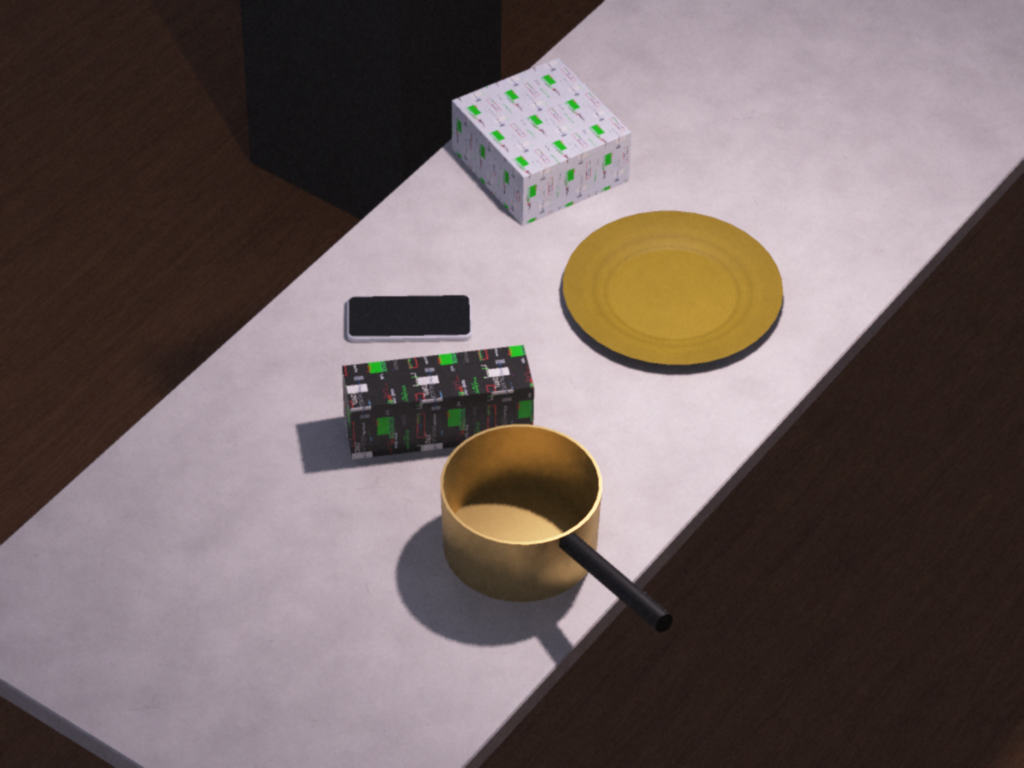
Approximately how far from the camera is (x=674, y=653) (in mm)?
4619

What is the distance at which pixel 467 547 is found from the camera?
3.41 m

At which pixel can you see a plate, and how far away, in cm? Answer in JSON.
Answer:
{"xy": [672, 287], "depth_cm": 376.8}

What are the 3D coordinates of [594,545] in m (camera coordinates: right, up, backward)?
(0.087, -0.171, -3.461)

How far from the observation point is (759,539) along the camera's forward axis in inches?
187.77

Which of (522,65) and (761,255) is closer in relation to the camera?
(761,255)

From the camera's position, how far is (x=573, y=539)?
11.075 feet

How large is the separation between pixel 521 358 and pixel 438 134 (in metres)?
1.60

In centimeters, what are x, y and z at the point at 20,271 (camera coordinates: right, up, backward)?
(-77.1, 17.7, -514.0)

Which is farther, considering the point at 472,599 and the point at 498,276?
the point at 498,276

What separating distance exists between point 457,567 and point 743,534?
4.531ft

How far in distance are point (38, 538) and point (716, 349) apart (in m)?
0.79

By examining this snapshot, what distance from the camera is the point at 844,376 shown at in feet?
16.41

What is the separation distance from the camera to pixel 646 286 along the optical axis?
3.77 meters

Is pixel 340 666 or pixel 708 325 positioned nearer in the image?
pixel 340 666

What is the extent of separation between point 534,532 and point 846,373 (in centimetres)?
158.7

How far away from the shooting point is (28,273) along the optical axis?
202.25 inches

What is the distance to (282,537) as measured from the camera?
3501mm
